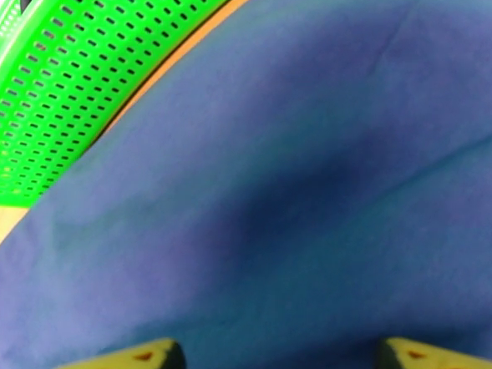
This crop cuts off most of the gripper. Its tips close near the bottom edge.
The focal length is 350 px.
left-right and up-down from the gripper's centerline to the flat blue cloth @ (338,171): Right 1.8 cm; up 3.2 cm.
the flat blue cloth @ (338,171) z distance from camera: 12.3 cm.
